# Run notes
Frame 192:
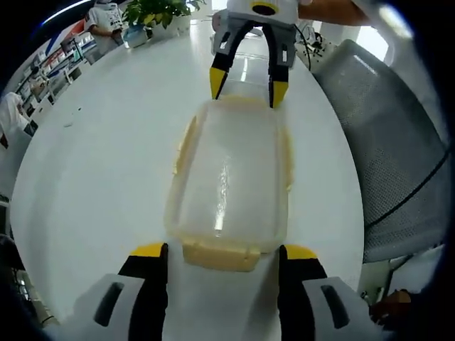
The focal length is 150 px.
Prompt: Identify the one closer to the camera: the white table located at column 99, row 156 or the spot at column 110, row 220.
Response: The spot at column 110, row 220.

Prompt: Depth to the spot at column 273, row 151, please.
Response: About 6.4 inches.

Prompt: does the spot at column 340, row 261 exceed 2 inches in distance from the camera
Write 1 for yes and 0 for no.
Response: 1

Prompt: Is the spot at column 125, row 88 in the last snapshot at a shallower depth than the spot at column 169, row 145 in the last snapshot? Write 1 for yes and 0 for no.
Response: 0

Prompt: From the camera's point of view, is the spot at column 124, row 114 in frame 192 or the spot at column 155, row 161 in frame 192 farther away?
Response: The spot at column 124, row 114 in frame 192.

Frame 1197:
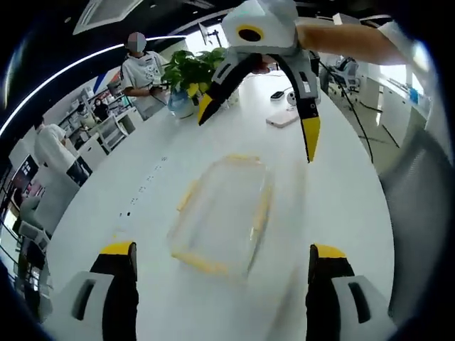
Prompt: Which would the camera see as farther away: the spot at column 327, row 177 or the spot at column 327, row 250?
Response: The spot at column 327, row 177.

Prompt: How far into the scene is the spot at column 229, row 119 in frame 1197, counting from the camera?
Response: About 21.4 inches.

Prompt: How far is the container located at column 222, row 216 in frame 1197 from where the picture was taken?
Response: About 10.2 inches.

